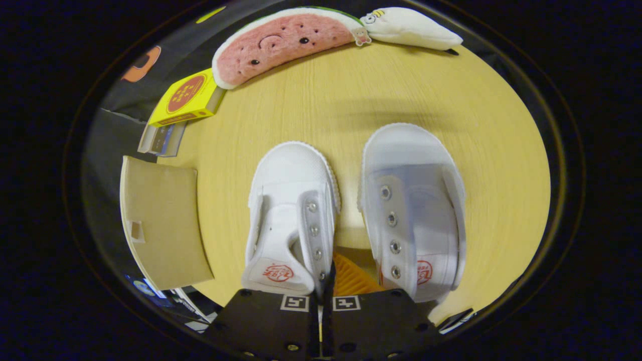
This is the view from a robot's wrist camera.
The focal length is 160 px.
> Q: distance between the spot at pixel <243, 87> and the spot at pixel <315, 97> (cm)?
That's roughly 19.0 cm.
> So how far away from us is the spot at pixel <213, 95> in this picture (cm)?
Around 22.3 cm.
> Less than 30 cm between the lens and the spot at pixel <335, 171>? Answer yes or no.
yes
